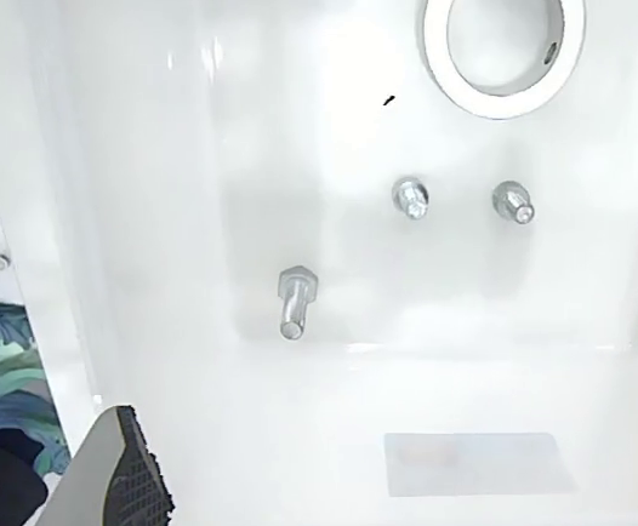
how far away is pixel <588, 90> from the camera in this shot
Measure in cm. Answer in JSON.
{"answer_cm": 19.7}
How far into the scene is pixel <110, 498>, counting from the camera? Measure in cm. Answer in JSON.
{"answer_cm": 9.9}
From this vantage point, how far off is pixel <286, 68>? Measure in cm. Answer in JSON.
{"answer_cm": 20.3}
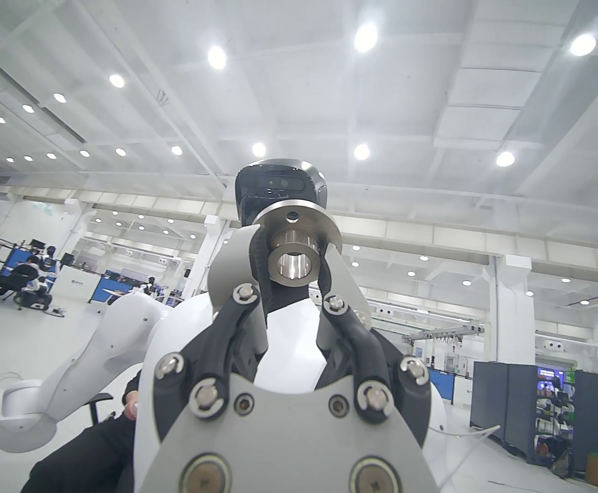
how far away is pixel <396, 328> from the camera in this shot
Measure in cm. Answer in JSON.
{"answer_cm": 737.3}
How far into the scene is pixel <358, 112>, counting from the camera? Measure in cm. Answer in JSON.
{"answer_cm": 351.1}
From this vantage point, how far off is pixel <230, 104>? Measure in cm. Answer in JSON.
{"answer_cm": 371.7}
